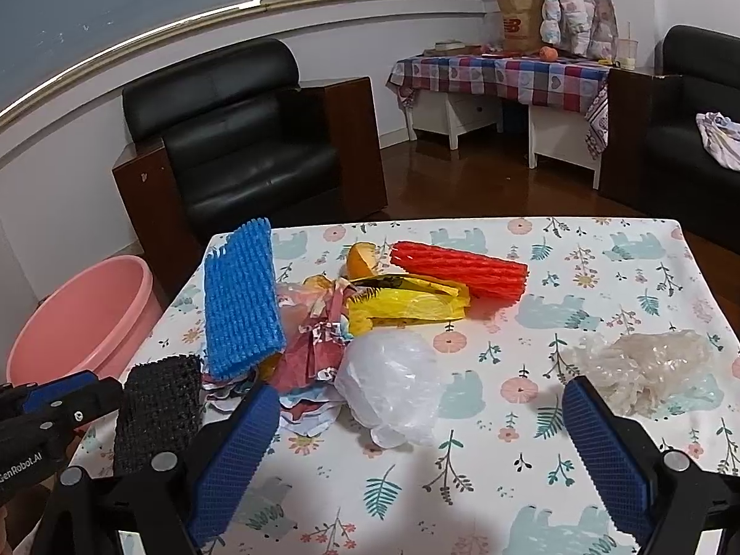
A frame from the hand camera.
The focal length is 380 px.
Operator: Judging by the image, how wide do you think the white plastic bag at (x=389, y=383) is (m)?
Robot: 0.055 m
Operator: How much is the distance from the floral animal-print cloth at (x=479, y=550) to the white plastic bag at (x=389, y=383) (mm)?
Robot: 95 mm
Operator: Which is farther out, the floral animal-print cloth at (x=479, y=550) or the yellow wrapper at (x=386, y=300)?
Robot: the yellow wrapper
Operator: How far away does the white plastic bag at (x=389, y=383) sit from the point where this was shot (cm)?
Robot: 18.1 cm
